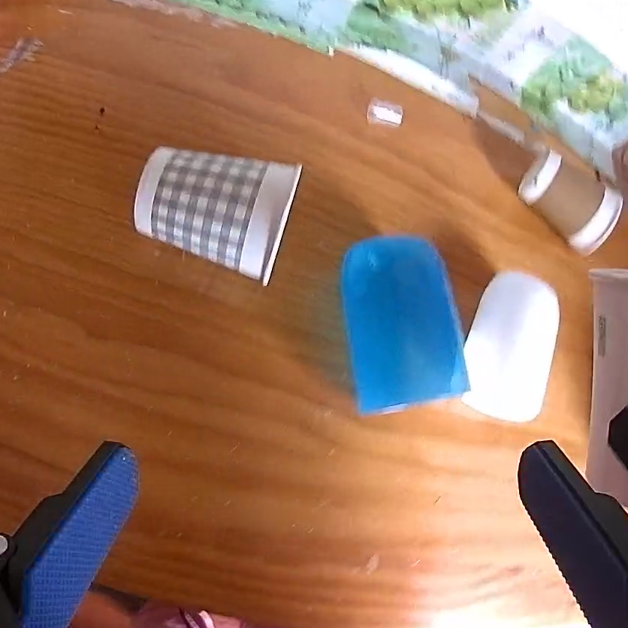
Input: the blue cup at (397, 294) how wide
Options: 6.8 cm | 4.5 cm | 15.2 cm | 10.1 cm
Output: 6.8 cm
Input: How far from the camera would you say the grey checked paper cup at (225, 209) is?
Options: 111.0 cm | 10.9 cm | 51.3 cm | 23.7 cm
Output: 23.7 cm
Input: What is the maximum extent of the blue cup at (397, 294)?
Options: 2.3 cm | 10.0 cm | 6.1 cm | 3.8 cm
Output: 10.0 cm
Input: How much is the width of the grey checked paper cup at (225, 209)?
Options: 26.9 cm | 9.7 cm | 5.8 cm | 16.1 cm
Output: 5.8 cm
